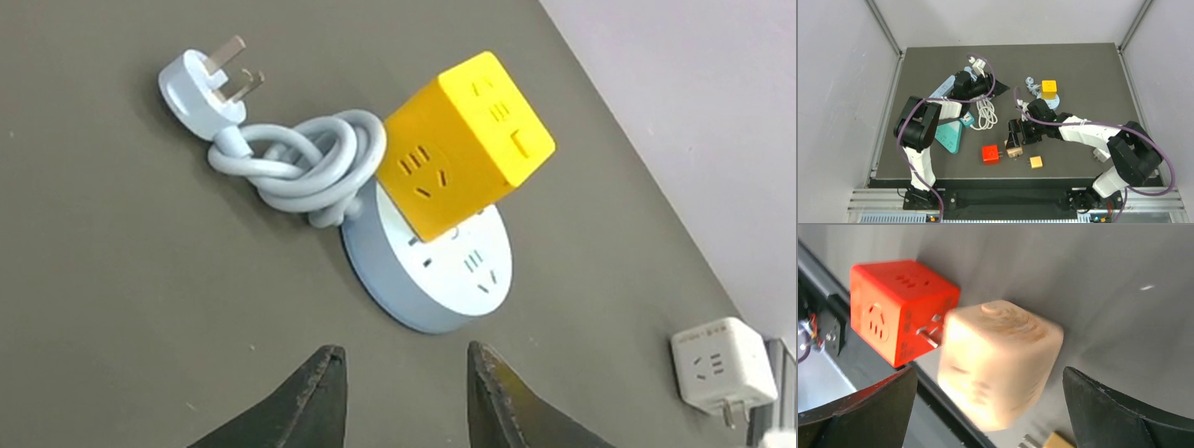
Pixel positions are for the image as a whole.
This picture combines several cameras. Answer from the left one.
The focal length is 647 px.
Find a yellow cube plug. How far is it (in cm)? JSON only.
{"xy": [467, 144], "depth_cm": 28.3}
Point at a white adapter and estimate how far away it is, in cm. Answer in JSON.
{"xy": [722, 361], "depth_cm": 50.1}
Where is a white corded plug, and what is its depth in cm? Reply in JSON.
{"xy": [200, 85], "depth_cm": 26.8}
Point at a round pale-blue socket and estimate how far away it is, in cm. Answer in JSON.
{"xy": [431, 266], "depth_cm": 32.1}
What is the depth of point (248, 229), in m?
0.289
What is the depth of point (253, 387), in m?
0.261
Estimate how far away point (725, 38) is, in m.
0.622
